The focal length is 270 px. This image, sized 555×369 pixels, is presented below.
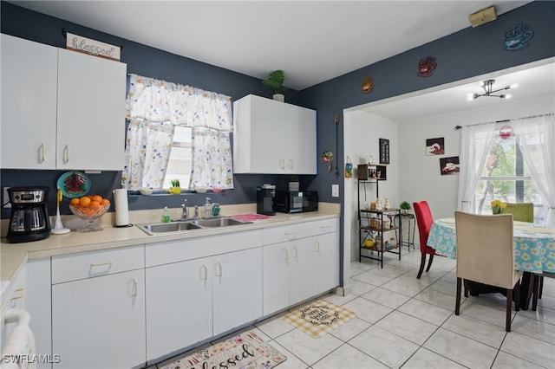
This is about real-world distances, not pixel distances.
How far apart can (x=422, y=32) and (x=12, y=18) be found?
3027 millimetres

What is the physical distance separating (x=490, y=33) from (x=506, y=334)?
2424 mm

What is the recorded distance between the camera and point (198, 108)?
271 cm

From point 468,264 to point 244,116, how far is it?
261cm

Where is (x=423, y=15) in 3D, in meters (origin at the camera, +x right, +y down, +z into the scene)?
(1.07, -1.24, 1.98)

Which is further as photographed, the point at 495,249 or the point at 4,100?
the point at 495,249

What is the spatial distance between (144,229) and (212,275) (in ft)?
2.00

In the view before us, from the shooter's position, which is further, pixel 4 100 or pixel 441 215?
pixel 441 215

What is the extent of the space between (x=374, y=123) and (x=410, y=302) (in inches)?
123

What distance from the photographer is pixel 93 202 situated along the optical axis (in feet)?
6.39

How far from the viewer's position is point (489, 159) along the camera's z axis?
4465 mm

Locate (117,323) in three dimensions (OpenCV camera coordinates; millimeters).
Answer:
(-991, 862, 1683)

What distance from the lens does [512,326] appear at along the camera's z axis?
2.40 metres

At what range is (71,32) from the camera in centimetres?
207

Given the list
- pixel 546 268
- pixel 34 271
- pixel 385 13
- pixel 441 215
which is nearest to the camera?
pixel 34 271

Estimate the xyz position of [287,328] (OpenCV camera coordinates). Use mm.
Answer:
(87, 1257, 2365)

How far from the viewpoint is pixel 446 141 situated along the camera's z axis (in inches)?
191

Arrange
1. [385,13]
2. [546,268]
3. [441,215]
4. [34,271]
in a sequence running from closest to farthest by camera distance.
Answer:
[34,271]
[385,13]
[546,268]
[441,215]

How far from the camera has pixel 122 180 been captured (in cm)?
229

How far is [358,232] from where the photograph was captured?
15.0 ft

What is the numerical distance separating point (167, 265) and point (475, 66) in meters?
2.72

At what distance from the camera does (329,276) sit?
2998 millimetres
